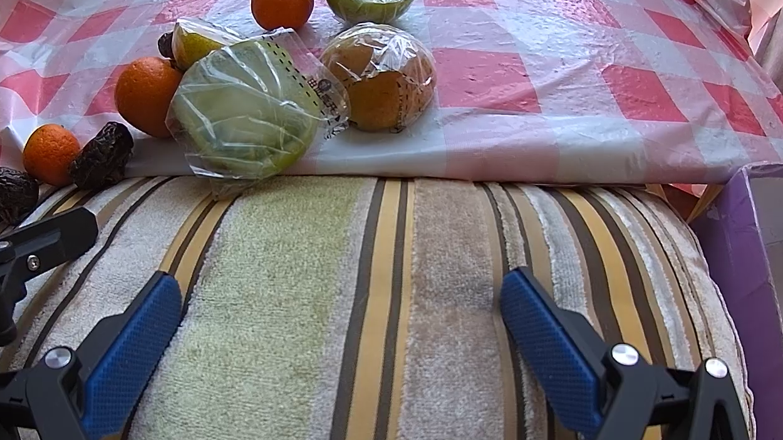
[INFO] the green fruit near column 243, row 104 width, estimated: 5.4 centimeters
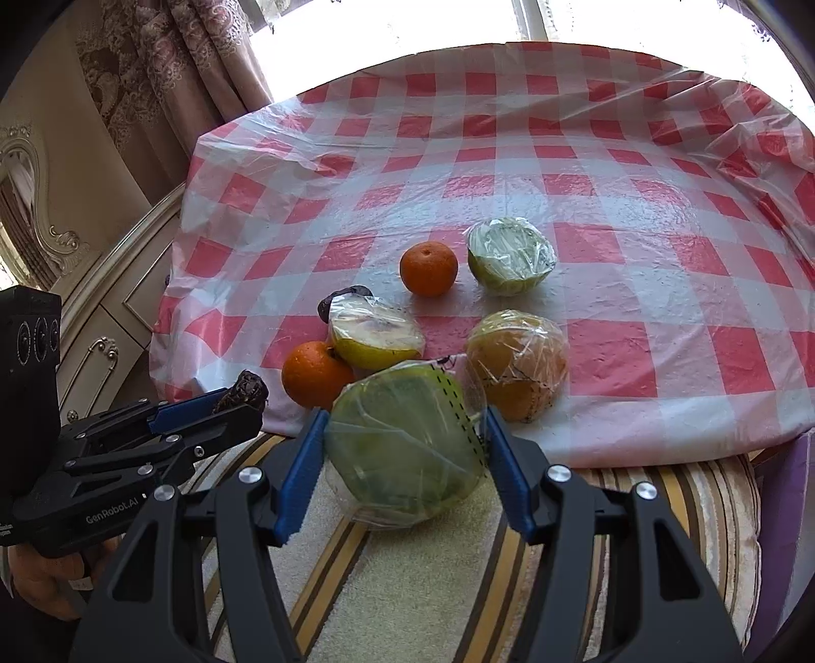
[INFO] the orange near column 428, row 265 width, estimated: 4.0 centimeters
